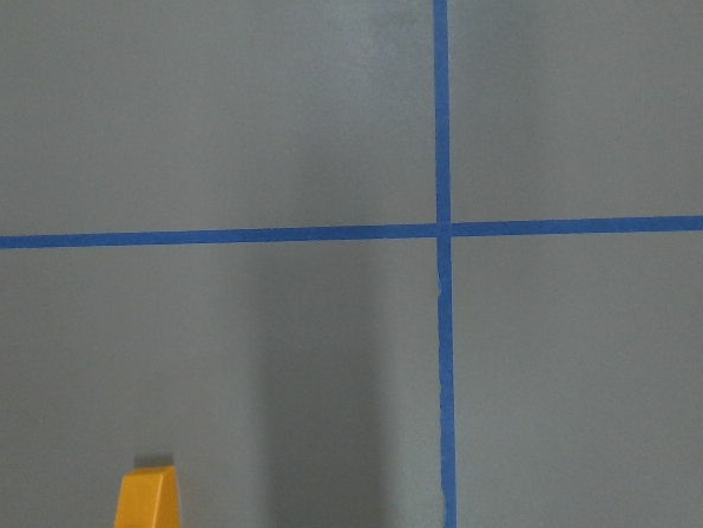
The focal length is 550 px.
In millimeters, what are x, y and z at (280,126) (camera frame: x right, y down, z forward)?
(-54, -103, 409)

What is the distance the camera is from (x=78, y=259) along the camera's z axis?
42.4 cm

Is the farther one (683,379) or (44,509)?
(44,509)

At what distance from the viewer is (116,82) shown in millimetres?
427

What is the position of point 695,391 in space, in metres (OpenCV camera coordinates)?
(0.228, 0.085, 0.365)

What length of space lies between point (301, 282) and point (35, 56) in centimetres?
28.8

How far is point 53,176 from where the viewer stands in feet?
1.411

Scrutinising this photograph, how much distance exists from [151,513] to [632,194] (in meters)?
0.396

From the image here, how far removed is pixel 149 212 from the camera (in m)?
0.418

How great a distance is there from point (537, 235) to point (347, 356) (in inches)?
6.24

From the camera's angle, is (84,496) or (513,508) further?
(84,496)

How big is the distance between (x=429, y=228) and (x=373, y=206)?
0.044 metres

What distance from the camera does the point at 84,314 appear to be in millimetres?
421

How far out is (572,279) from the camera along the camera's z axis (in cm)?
37.8

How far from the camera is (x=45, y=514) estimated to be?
0.416 meters

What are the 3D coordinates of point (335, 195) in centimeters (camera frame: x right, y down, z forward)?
(-1.2, -5.0, 40.1)

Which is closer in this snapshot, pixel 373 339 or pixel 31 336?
pixel 373 339

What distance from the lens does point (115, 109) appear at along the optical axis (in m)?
0.426

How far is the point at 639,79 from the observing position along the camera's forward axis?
1.242 feet

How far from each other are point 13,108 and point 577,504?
1.707 ft

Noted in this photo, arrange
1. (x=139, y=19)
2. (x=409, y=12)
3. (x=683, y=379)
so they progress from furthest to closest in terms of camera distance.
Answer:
(x=139, y=19)
(x=409, y=12)
(x=683, y=379)

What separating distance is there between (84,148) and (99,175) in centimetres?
2.6

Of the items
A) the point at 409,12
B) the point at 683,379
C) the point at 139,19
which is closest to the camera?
the point at 683,379
